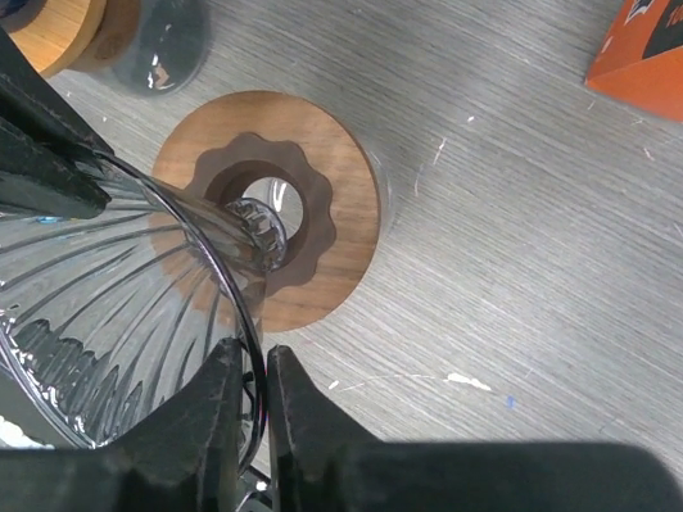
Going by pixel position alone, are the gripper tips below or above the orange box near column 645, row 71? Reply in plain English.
The gripper tips appear below the orange box near column 645, row 71 in the photo.
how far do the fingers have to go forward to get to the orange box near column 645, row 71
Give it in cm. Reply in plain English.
Along the gripper's pointing direction, the orange box near column 645, row 71 lies ahead of the fingertips by 12.9 cm.
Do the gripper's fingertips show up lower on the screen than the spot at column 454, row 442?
No.
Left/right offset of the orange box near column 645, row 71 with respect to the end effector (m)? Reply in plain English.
The lateral shift required before the jaws line up with the orange box near column 645, row 71 is 0.159 m right.
